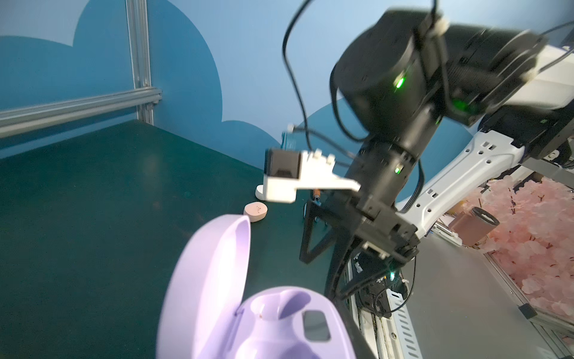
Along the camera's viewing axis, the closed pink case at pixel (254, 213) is 463 mm out.
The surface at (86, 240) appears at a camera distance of 325 mm.
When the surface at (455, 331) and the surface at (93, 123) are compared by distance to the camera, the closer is the surface at (455, 331).
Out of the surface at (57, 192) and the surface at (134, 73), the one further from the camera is the surface at (134, 73).
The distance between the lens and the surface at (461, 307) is 480 mm.
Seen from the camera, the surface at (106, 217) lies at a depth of 366 mm.
